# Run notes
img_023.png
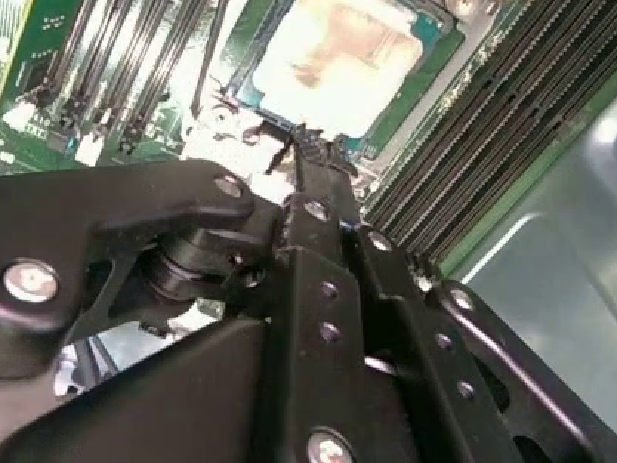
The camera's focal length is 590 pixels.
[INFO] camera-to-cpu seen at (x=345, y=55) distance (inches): 7.1
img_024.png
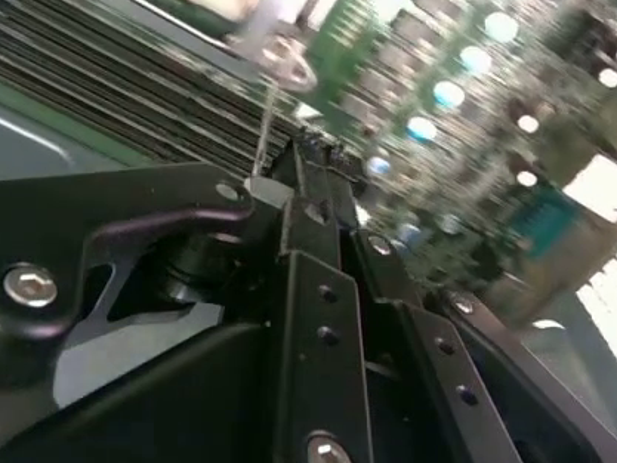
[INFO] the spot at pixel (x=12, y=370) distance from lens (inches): 2.6
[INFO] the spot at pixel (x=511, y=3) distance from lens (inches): 7.4
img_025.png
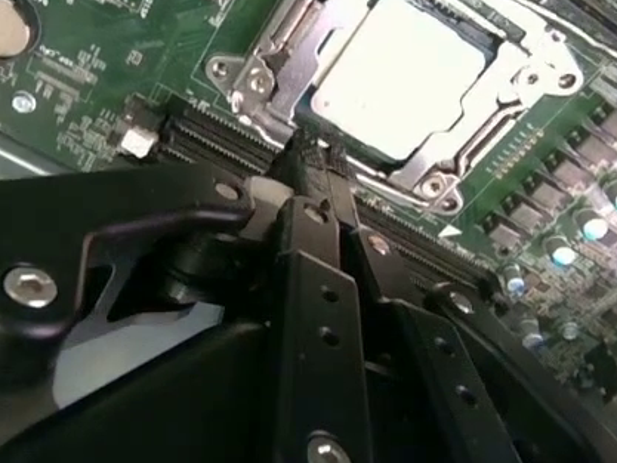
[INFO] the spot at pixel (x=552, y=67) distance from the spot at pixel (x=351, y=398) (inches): 5.8
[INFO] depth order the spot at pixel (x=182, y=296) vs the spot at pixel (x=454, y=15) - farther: spot at pixel (x=454, y=15)
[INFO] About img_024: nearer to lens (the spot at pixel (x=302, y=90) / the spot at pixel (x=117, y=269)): spot at pixel (x=117, y=269)
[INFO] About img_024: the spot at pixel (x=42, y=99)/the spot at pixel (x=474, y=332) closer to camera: spot at pixel (x=474, y=332)
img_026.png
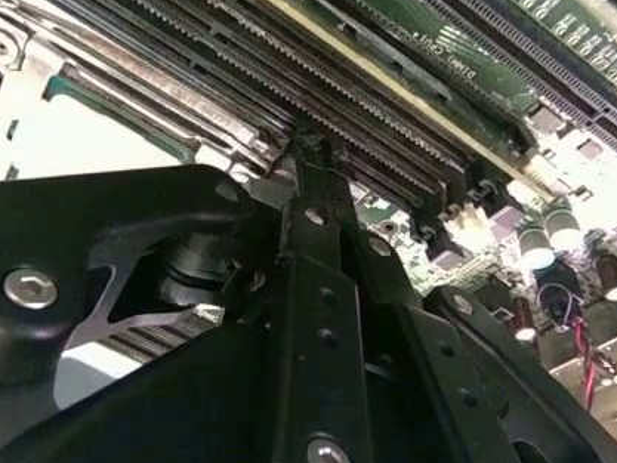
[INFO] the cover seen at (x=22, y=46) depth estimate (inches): 5.3
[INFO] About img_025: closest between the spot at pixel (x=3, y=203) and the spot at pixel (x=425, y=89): spot at pixel (x=3, y=203)
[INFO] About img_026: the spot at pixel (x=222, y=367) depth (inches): 3.0
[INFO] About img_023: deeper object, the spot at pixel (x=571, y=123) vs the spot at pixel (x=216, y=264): spot at pixel (x=571, y=123)
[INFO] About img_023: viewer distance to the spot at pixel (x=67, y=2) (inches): 6.2
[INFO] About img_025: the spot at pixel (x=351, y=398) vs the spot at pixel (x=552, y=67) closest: spot at pixel (x=351, y=398)
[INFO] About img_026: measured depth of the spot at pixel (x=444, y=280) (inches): 7.3
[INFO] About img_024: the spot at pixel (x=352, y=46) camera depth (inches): 7.7
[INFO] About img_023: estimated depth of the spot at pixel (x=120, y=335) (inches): 10.8
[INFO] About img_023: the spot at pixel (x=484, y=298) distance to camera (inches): 8.9
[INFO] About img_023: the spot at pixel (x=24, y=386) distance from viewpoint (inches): 2.6
